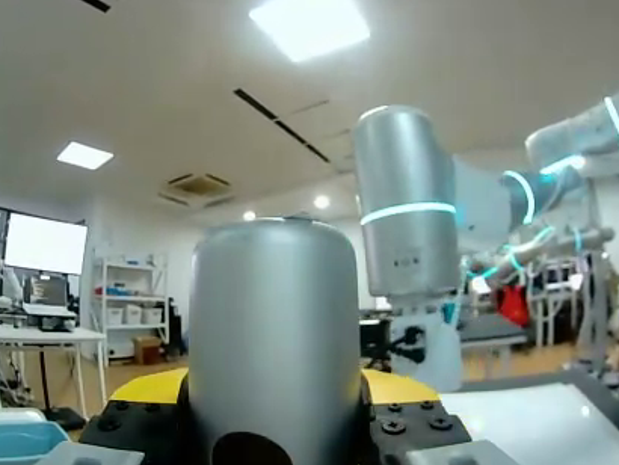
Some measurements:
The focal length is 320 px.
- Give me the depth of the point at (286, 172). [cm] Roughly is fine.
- approximately 416 cm
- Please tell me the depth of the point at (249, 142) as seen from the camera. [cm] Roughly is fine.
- approximately 331 cm
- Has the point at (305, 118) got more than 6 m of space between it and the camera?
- no
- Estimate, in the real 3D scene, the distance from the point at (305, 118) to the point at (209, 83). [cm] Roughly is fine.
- approximately 100 cm
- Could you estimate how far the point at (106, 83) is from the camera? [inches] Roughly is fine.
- approximately 79 in
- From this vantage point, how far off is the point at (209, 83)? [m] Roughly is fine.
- approximately 2.29 m
